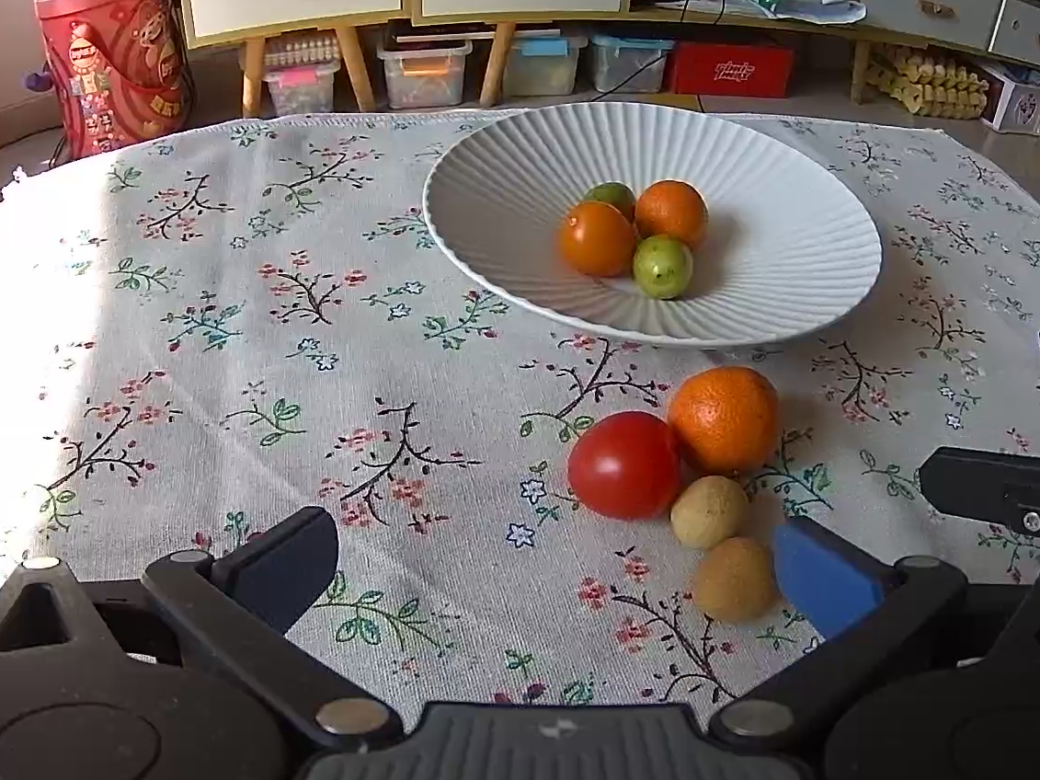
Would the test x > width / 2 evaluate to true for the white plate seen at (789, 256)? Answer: yes
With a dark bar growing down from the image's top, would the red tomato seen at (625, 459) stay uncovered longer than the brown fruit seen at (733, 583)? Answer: no
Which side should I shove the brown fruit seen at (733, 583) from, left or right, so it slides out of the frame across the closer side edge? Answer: left
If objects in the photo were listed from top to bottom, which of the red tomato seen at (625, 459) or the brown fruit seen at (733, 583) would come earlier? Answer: the red tomato
